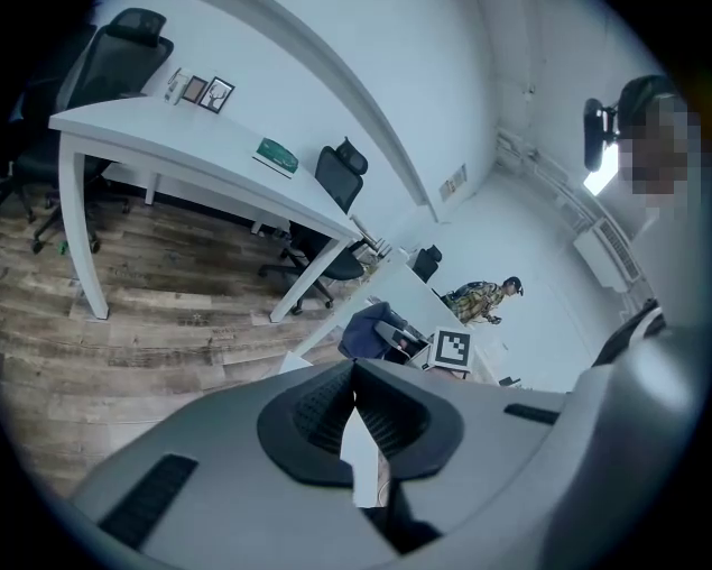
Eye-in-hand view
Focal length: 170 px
Tell me: the point at (x=437, y=285) or the point at (x=307, y=297), which is nearer the camera? Reply in plain English. -> The point at (x=307, y=297) is closer to the camera.
Depth of the point at (x=344, y=173) from the viewer? No need to be exact. Reply in plain English. -> 1.1 m.
What's the straight distance from the point at (x=232, y=242) over to the point at (x=307, y=297)? No need to be exact. Reply in plain English. -> 0.8 m or so.
Please report the distance between the lens and the point at (x=381, y=190). No need to be exact. Reply in plain English. -> 1.8 m or so.
